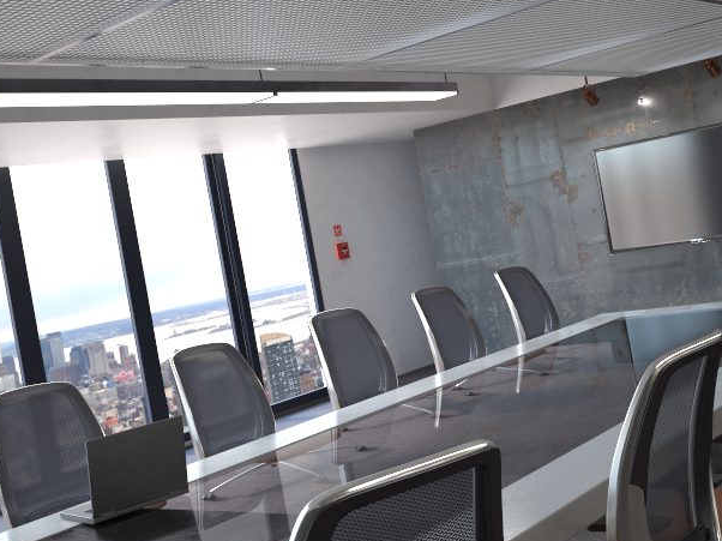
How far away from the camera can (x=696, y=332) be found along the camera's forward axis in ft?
18.1

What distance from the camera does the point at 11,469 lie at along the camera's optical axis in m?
4.08

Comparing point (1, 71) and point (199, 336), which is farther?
point (199, 336)

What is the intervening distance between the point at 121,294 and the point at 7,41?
19.2ft

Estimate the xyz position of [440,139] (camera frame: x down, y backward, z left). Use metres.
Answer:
(-1.32, -10.72, -0.80)

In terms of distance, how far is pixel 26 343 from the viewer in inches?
323

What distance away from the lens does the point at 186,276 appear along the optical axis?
31.4 ft

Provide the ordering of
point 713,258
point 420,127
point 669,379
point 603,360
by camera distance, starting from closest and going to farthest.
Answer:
point 669,379 < point 603,360 < point 713,258 < point 420,127

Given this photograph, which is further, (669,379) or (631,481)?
(669,379)

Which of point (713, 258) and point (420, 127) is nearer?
point (713, 258)

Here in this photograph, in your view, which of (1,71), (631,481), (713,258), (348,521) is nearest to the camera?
(348,521)

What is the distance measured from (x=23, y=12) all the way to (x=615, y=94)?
7359 millimetres

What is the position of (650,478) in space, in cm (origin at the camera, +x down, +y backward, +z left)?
(49, -254, -68)

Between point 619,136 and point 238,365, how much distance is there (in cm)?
563

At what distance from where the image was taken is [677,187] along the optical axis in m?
9.16

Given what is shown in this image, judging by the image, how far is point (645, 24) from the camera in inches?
207

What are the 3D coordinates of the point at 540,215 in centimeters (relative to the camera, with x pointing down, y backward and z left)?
(-53, -1014, -170)

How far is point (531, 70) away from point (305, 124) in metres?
2.92

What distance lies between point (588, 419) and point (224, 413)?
175cm

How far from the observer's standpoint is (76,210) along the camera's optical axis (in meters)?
8.71

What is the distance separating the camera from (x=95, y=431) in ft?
14.2

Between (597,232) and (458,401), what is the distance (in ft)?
18.0

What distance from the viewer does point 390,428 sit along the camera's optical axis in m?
4.30
